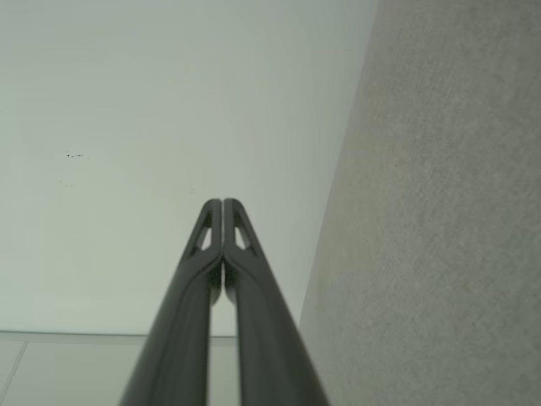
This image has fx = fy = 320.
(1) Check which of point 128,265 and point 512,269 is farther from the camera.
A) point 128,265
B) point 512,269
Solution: A)
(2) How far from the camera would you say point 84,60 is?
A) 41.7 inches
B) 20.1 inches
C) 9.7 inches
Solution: B)
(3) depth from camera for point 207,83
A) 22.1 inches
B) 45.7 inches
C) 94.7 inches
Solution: A)
